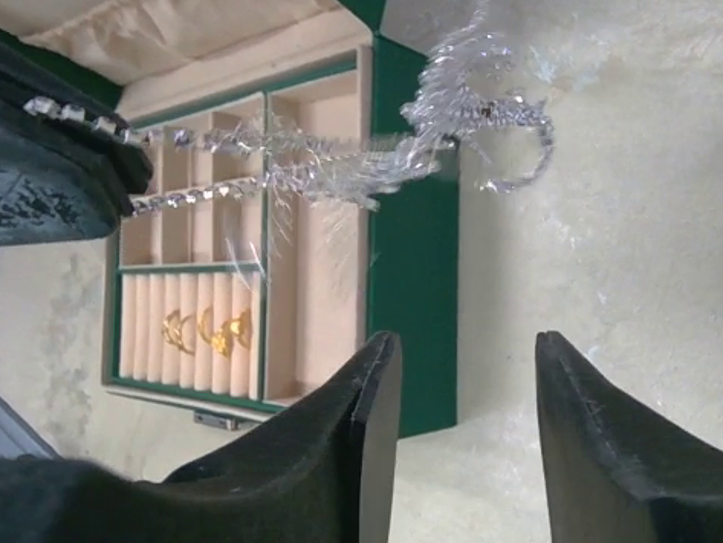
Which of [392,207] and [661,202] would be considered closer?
[661,202]

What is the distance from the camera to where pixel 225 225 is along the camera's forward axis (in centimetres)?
36.8

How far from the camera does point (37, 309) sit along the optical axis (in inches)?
26.44

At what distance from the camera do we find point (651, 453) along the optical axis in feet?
0.24

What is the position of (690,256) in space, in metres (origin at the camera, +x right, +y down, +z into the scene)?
(0.125, -0.006, 0.236)

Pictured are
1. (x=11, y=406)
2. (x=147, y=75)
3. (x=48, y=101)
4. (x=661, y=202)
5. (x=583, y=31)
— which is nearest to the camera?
(x=48, y=101)

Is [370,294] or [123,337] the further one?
[123,337]

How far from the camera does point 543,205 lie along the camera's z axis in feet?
0.93

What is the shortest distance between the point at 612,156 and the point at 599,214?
0.02 m

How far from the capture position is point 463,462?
1.013 ft

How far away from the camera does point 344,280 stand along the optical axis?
31.4 centimetres

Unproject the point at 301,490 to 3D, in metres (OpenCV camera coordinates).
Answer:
(-0.006, 0.021, 0.067)

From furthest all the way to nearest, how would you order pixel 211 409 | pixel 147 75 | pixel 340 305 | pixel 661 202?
pixel 147 75 > pixel 211 409 > pixel 340 305 > pixel 661 202

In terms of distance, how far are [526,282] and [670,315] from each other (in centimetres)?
6.7

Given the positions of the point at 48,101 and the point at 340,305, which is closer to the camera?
the point at 48,101

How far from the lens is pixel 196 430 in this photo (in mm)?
473

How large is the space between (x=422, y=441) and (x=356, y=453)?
0.805 ft

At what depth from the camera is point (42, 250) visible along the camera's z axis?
0.67 metres

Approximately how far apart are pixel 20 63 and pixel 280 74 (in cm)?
22.7

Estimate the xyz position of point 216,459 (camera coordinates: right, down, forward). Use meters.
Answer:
(-0.017, 0.022, 0.082)

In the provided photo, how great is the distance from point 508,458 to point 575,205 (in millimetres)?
116

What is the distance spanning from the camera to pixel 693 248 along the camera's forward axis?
23.5 cm

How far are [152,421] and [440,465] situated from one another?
0.27m
